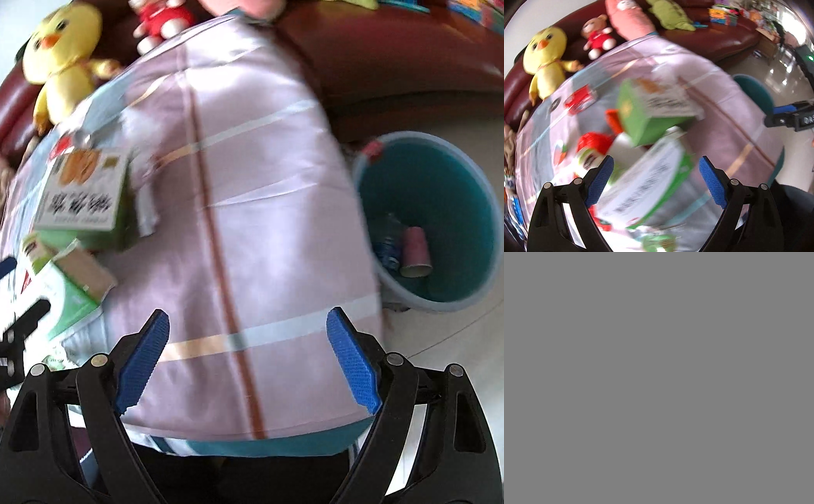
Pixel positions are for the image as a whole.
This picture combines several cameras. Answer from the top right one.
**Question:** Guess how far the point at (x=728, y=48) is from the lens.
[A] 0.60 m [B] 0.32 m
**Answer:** A

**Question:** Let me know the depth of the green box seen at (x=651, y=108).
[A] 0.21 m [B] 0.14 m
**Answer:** B

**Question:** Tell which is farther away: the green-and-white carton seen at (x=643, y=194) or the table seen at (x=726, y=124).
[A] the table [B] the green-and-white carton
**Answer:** A

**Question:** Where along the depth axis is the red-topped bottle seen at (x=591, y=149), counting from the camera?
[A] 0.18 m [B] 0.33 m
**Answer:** A

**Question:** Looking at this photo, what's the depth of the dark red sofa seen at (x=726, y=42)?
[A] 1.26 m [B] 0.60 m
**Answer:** B

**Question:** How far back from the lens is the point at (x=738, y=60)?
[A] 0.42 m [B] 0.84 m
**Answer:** B

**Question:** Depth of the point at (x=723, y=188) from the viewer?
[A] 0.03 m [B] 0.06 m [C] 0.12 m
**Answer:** B

